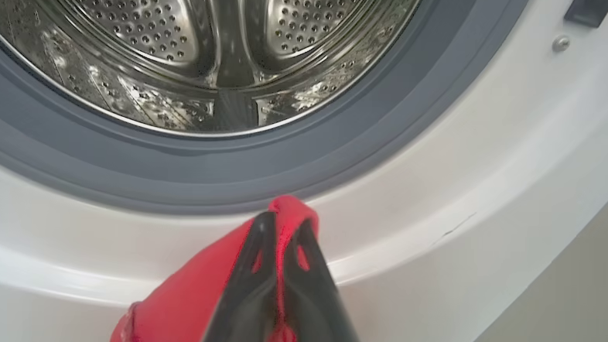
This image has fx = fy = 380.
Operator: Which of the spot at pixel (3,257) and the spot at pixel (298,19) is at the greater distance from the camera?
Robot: The spot at pixel (298,19).
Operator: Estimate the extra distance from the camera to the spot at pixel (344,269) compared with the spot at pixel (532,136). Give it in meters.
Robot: Around 0.048m.
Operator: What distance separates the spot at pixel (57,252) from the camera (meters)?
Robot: Around 0.247m.
